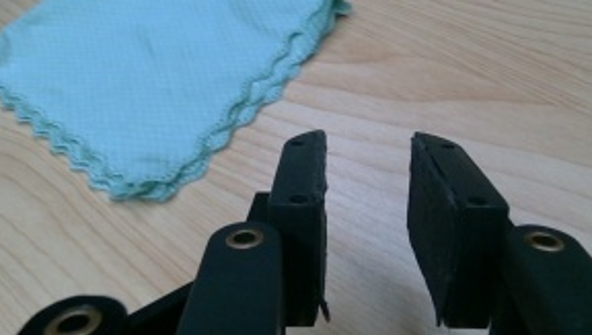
Q1. What distance separates the surface at x=294, y=294 from the camera, in millimetres? Tell me briefly.
A1. Somewhere near 80mm.

Q2. For this image, determine the depth of the surface at x=19, y=99. (in millimetres) Tell me briefly.
A2. Roughly 196mm from the viewpoint.

Q3. Work out how far the surface at x=126, y=173 is from the surface at x=294, y=294. (in millimetres) Tell me briefly.
A3. Looks like 101mm.

Q4. Say whether the surface at x=7, y=136 sits closer to the lens than the surface at x=77, y=225 does.
A4. no

